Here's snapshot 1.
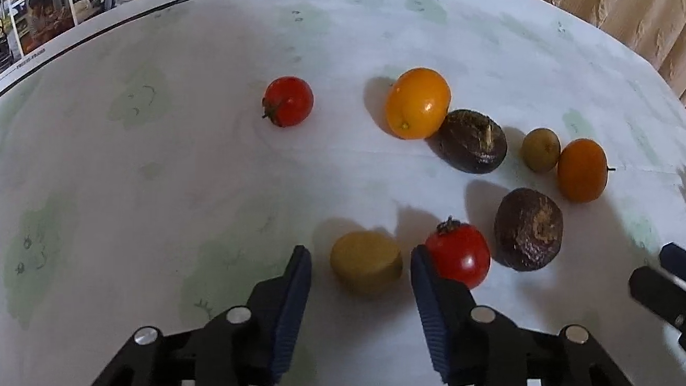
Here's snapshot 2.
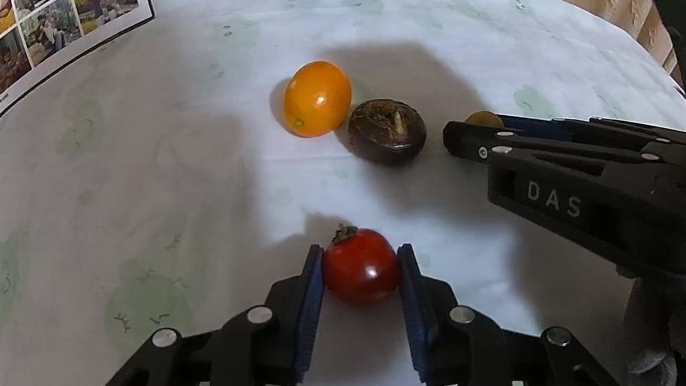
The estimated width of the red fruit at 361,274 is 2.7 centimetres.
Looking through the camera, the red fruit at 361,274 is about 10.6 centimetres away.
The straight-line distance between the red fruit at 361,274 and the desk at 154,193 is 11.3 centimetres.
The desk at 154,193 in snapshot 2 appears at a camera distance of 14.0 centimetres.
